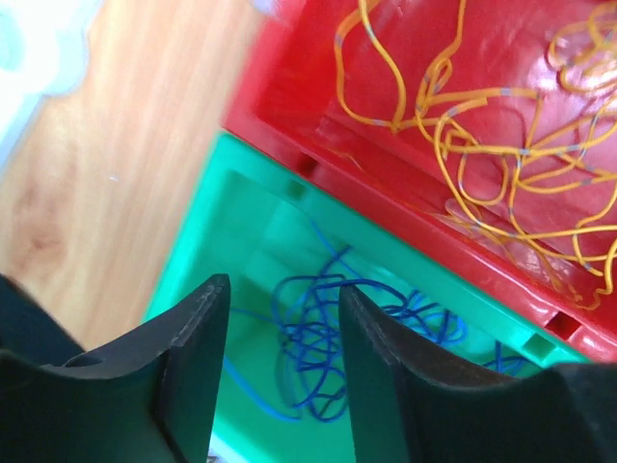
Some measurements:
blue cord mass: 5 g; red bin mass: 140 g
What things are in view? Green bin, red bin, blue cord, yellow-orange cord, black gripper fingers, blurry pale object
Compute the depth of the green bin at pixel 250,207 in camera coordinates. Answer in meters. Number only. 0.187
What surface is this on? A light wooden surface
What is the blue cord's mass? 5 g
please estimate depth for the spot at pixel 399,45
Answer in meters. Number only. 0.187
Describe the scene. A green bin holding tangled blue cord sits beside a red bin holding tangled yellow-orange cord on a light wooden surface. Dark gripper fingers reach in over the green bin from the bottom of the view. A blurry pale object is in the top left corner.
